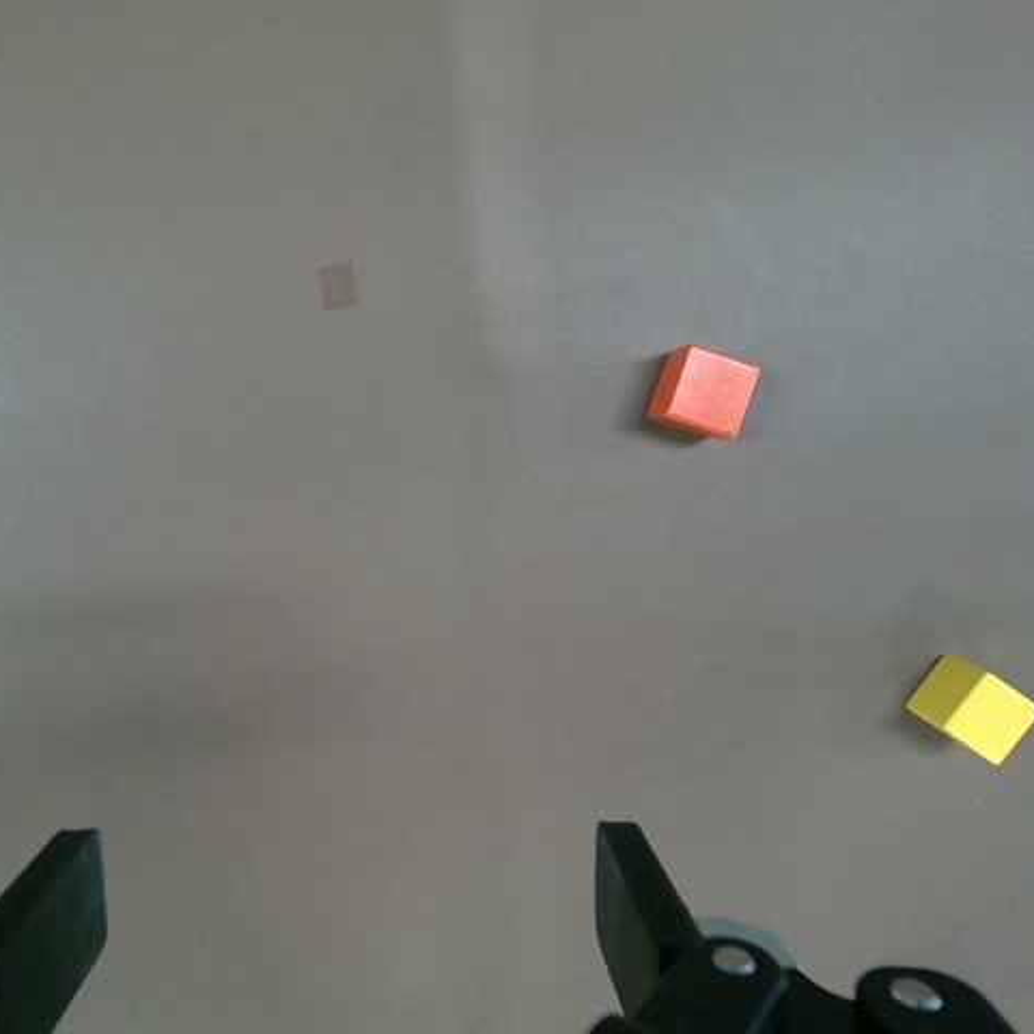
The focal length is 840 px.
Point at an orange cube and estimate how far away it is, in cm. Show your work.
Pixel: (703, 393)
Endpoints: (656, 379), (746, 409)
Size in the image = √((746 - 656)² + (409 - 379)²) = 95 px
Real size ≈ 6.2 cm
Depth = focal length · real size / size in the image = 840 · 6.2 / 95 = 54.8 cm
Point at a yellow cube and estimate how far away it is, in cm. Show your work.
Pixel: (974, 709)
Endpoints: (953, 739), (993, 675)
Size in the image = √((993 - 953)² + (739 - 675)²) = 75 px
Real size ≈ 5.1 cm
Depth = focal length · real size / size in the image = 840 · 5.1 / 75 = 57.1 cm
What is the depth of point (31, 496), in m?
0.595
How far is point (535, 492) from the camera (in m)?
0.594
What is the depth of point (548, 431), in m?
0.588
